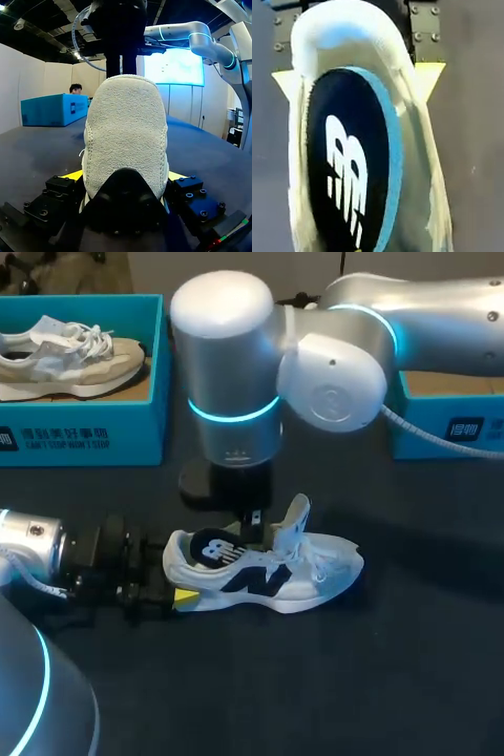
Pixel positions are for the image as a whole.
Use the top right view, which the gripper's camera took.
What's the range from the camera to the spot at pixel (x=278, y=92)? Use metres. Roughly is fine. Answer in JSON.

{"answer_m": 0.20}

Tell me how far into the scene the spot at pixel (x=460, y=152) sits, measured from the camera. Use metres. Roughly is fine. Answer in JSON.

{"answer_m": 0.19}

For this image, determine the depth of the spot at pixel (x=476, y=19). Use metres. Roughly is fine. Answer in JSON.

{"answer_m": 0.20}

What's the depth to the spot at pixel (x=424, y=33)? Use metres. Roughly is fine. Answer in JSON.

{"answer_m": 0.15}

What's the camera's distance to the spot at pixel (x=286, y=222)? Use metres. Roughly is fine. Answer in JSON.

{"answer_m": 0.19}

